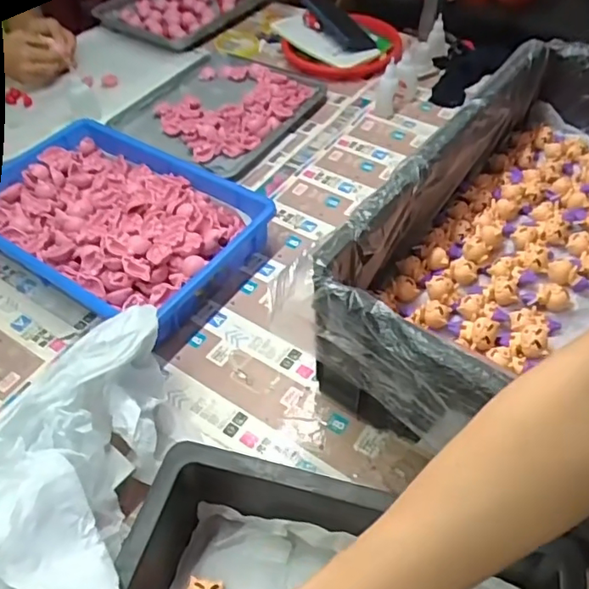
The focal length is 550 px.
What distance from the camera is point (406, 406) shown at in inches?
17.90

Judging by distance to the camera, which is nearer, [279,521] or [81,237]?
[279,521]

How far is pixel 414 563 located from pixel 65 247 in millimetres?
578

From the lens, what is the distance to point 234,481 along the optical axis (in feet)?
1.44

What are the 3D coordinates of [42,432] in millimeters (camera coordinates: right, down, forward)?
(-211, 115, 460)

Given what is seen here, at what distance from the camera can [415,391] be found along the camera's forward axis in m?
0.43

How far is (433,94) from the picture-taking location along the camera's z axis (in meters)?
0.96

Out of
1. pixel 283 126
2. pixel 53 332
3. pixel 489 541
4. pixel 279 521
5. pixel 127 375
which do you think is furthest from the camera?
pixel 283 126

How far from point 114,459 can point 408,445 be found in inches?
10.84

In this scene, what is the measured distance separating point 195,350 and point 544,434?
429 mm

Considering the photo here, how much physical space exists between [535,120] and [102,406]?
64.3cm

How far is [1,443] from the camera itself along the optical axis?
1.400 feet

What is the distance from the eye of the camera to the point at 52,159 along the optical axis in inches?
31.87

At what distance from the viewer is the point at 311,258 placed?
46.3cm

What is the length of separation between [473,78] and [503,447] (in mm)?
821

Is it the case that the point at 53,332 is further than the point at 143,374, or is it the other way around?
the point at 53,332

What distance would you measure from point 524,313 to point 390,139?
44.9cm

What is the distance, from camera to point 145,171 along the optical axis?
2.632 ft

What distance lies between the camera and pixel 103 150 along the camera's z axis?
86.0cm

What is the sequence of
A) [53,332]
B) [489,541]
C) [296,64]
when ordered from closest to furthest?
1. [489,541]
2. [53,332]
3. [296,64]

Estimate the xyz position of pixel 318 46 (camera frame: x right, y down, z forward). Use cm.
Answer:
(4.6, -47.1, 104.3)

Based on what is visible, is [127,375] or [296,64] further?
[296,64]

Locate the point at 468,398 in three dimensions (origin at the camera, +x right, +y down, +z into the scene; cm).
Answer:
(12.2, 7.3, 38.6)
